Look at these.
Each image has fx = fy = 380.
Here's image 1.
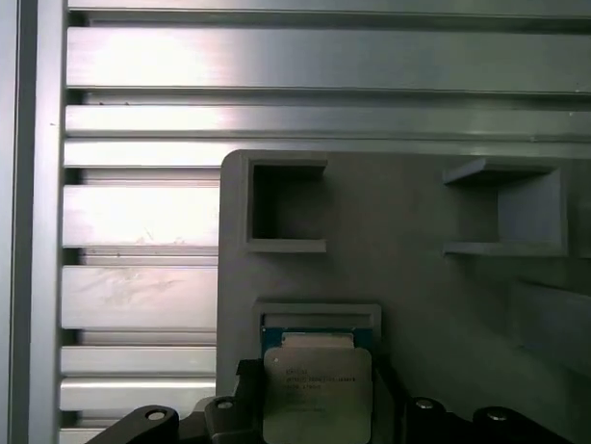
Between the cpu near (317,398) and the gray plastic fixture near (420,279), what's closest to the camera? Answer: cpu
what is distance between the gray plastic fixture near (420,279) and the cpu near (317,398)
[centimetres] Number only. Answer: 7.5
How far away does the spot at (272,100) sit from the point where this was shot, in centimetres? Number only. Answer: 19.3
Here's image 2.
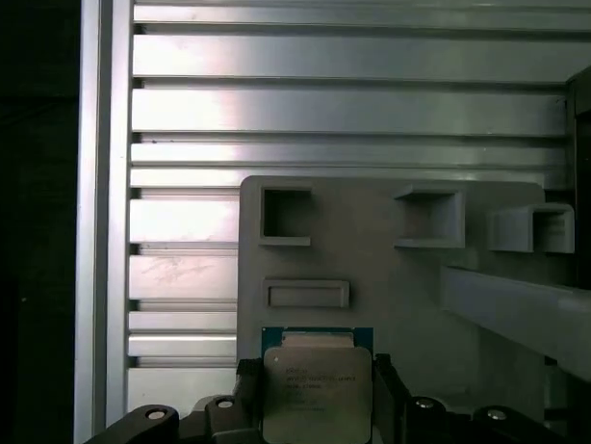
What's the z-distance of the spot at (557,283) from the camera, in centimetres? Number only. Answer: 27.7
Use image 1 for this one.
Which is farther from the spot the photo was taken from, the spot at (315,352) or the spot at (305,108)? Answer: spot at (305,108)
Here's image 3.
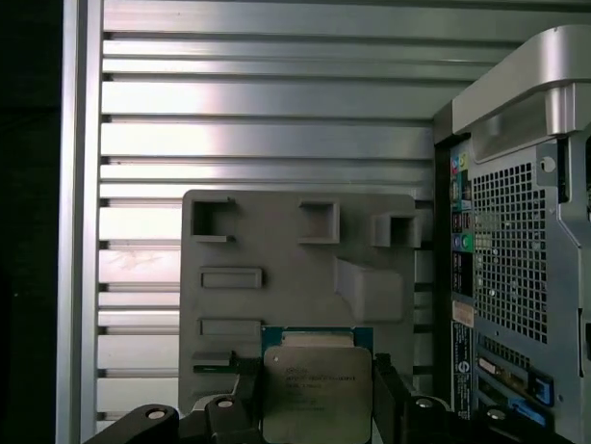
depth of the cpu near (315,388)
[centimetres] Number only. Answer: 14.8
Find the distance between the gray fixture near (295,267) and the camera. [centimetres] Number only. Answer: 35.5
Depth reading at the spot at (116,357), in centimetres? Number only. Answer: 35.3
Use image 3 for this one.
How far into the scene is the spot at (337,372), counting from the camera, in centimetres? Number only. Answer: 14.8
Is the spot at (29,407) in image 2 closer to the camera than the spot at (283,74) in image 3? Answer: no
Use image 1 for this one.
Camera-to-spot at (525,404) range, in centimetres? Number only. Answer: 18.3
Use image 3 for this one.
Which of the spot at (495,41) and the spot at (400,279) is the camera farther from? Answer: spot at (495,41)
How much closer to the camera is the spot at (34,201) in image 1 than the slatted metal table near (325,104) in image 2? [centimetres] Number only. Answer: 8.9
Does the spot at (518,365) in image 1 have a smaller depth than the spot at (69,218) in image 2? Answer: yes
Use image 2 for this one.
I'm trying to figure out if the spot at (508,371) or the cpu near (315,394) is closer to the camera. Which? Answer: cpu near (315,394)
